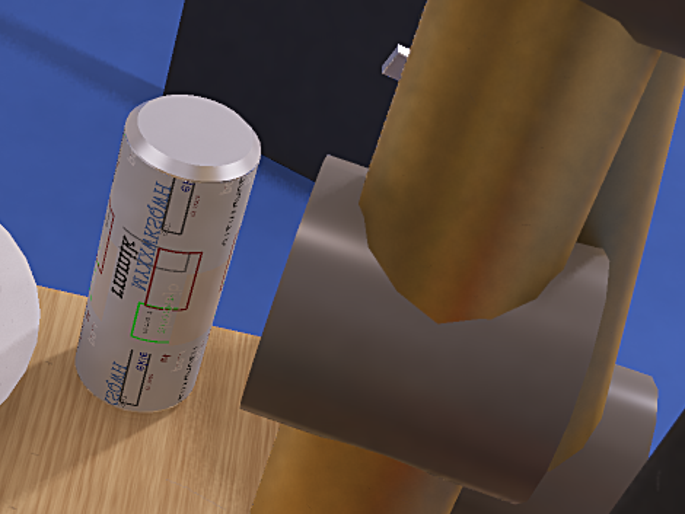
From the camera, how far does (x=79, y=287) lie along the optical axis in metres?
1.795

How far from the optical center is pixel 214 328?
0.689 meters

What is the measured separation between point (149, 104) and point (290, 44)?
142.2 centimetres

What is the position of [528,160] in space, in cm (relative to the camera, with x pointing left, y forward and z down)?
(-4.6, 37.1, -2.4)

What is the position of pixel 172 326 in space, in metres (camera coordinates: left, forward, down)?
(0.068, 0.601, 0.028)

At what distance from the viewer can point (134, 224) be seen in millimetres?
572

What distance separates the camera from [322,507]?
1.472ft

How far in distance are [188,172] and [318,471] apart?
15.3cm

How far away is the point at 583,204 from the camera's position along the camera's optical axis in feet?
1.286

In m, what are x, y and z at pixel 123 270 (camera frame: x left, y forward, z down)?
(0.086, 0.587, 0.005)

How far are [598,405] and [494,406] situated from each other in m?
0.139

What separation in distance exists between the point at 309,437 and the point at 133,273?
167 millimetres

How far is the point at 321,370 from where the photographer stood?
1.324 feet

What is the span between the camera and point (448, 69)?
369 mm

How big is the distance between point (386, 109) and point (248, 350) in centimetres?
130.8

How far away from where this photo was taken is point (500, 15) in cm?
35.4

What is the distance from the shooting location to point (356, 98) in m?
1.978
